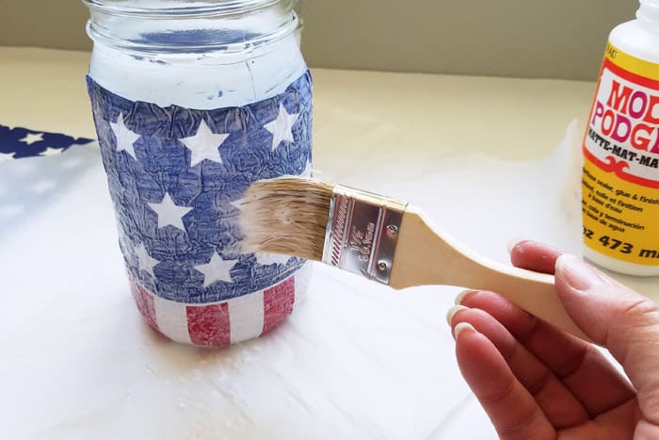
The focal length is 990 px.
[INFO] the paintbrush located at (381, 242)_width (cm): 4
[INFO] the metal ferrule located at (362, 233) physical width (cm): 4
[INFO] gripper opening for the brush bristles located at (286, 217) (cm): 4
